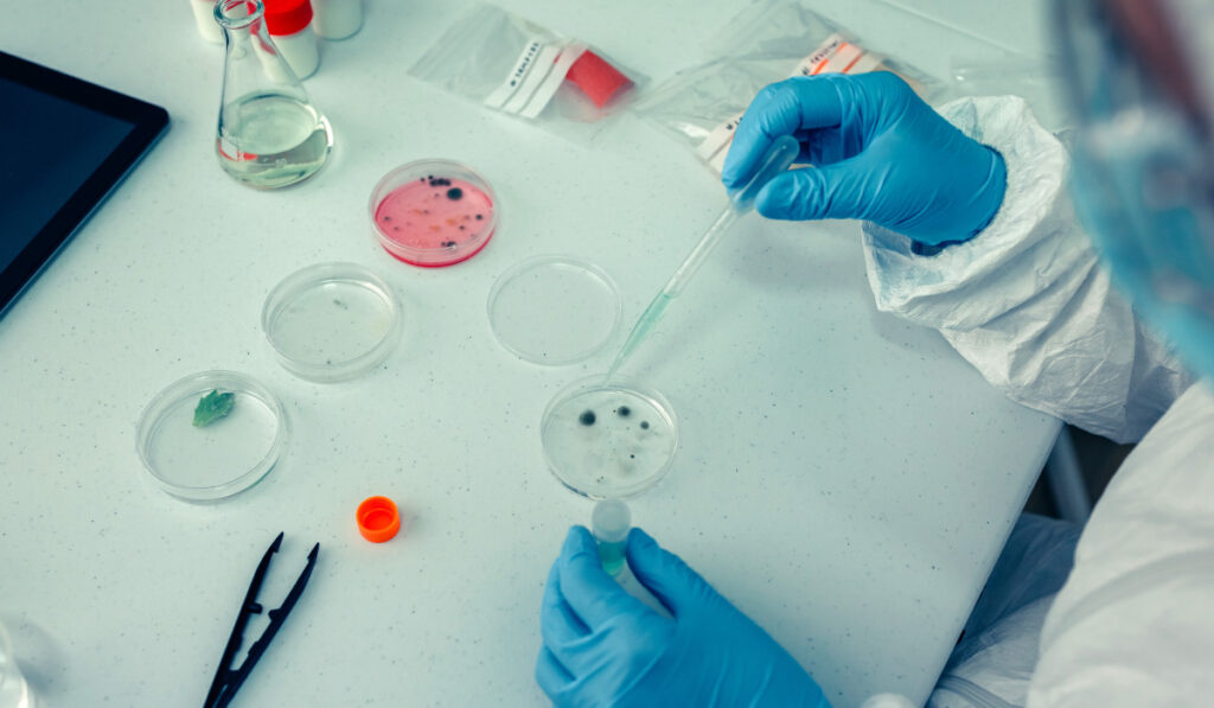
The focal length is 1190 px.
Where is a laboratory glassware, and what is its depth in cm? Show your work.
Location: (213, 440)
Endpoints: (140, 454), (286, 418)
Apparent size = √((286 − 140)² + (454 − 418)²) = 150 px
Actual size ≈ 8.0 cm
Distance from the camera = focal length × actual size ÷ apparent size = 1190 × 8.0 ÷ 150 = 63.5 cm
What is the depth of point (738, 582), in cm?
61.0
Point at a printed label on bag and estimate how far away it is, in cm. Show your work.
Location: (807, 65)
Endpoints: (698, 153), (856, 46)
Apparent size = √((856 − 698)² + (153 − 46)²) = 191 px
Actual size ≈ 12.5 cm
Distance from the camera = focal length × actual size ÷ apparent size = 1190 × 12.5 ÷ 191 = 77.9 cm
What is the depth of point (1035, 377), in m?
0.657
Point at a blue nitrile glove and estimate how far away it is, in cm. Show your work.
Location: (869, 159)
Endpoints: (739, 125), (1001, 193)
Apparent size = √((1001 − 739)² + (193 − 125)²) = 271 px
Actual size ≈ 15.1 cm
Distance from the camera = focal length × actual size ÷ apparent size = 1190 × 15.1 ÷ 271 = 66.3 cm
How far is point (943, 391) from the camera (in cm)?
67.3
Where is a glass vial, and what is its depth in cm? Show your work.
Location: (611, 533)
Endpoints: (609, 499), (613, 574)
Apparent size = √((613 − 609)² + (574 − 499)²) = 75 px
Actual size ≈ 3.7 cm
Distance from the camera = focal length × actual size ÷ apparent size = 1190 × 3.7 ÷ 75 = 58.7 cm
